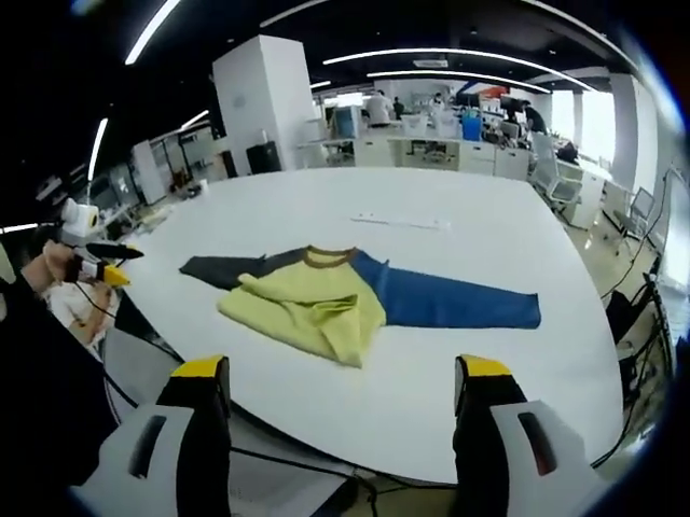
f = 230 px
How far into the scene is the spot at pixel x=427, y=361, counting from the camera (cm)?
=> 30.0cm
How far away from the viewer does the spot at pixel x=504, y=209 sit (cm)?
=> 62.5cm
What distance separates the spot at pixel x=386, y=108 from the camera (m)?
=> 3.757m
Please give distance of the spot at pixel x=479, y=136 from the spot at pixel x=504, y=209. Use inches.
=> 72.9in
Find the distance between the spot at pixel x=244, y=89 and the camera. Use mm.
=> 2270mm
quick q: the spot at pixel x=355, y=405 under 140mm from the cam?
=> no
